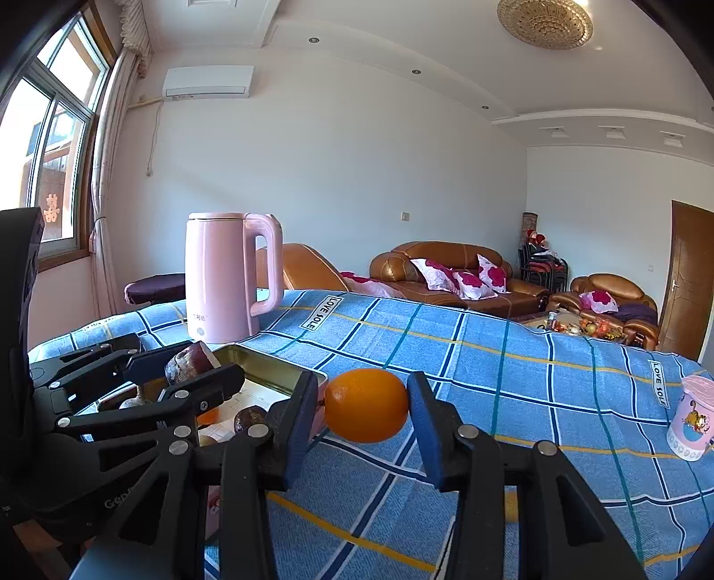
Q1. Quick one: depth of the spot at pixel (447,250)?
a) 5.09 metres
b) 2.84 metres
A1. b

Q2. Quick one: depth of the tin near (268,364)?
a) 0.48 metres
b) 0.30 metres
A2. b

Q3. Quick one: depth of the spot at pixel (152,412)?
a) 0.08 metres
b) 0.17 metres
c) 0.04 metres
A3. a

